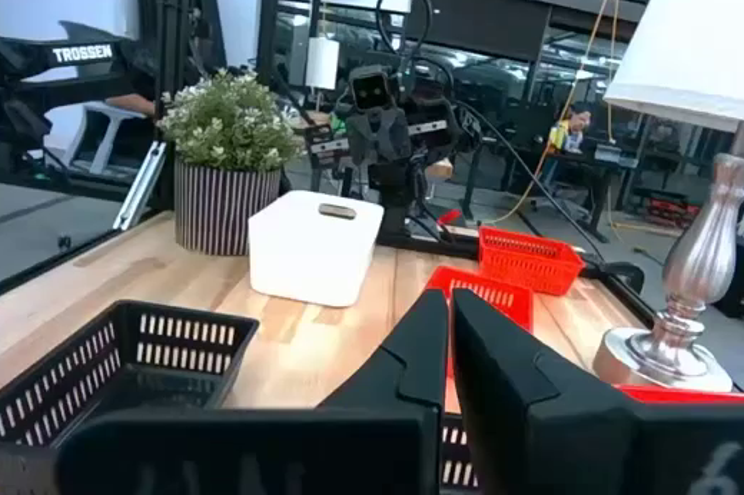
Q1. Depth of the black basket at (153, 354) from the viewer?
A1. The depth is 37.0cm.

Q2. gripper to the black basket at (153, 354): go left or go right?
A2. I'd say left.

Q3. End effector frame, image vertical: up or down toward the black basket at (153, 354)?
A3. Camera frame says down.

